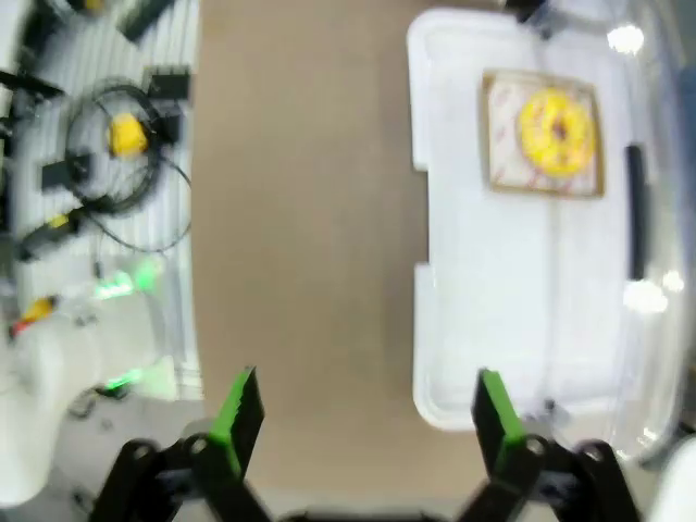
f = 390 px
The point at column 30, row 260 or the yellow donut, which one's closer? Use a full sentence.
The yellow donut and the point at column 30, row 260 differ in depth, and the closer of them is the yellow donut.
